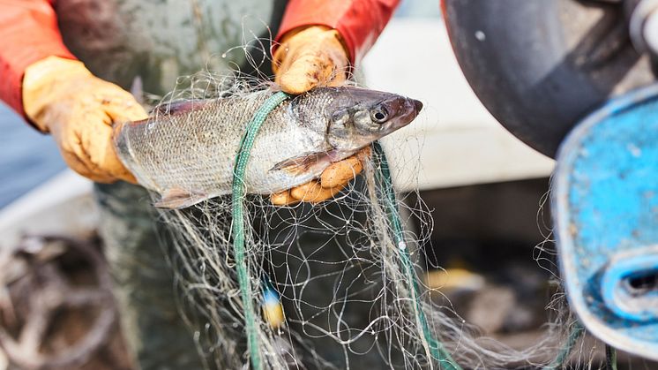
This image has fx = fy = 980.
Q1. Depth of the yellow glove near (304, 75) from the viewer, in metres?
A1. ~0.953 metres

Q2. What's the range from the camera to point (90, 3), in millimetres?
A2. ~1197 millimetres

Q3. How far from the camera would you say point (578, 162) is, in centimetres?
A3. ~74.9 centimetres

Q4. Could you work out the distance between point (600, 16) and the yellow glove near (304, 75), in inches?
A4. ~11.9 inches

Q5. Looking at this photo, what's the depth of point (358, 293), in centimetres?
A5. ~125.4 centimetres

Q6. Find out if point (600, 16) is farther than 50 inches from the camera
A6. no

